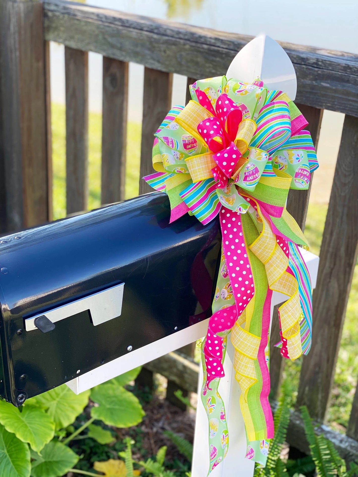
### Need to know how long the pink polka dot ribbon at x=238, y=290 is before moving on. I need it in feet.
I'd put the pink polka dot ribbon at x=238, y=290 at 1 foot.

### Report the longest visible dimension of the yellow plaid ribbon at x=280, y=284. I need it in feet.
It's about 1 foot long.

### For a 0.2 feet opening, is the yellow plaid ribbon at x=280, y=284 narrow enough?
yes

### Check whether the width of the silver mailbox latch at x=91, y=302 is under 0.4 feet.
yes

